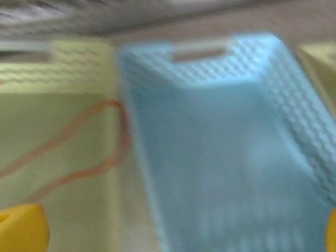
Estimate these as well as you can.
Operator: Which has more distance from the camera: the point at (276,31) or the blue basket at (199,51)? Tell me briefly.
Robot: I think the point at (276,31).
Operator: Which has more distance from the camera: the point at (31,242) or the point at (309,203)? Tell me briefly.
Robot: I think the point at (309,203).
Operator: Which has more distance from the camera: the point at (204,5) or the point at (5,40)? Tell me briefly.
Robot: I think the point at (204,5).
Operator: How far off is the point at (242,192) from whoever took this picture? Report lengths in mm. Tell me briefly.
Robot: The point at (242,192) sits about 371 millimeters away.
Operator: What's the camera's distance to the point at (186,174)? Report lengths in mm. Tell me briefly.
Robot: Depth: 374 millimeters.
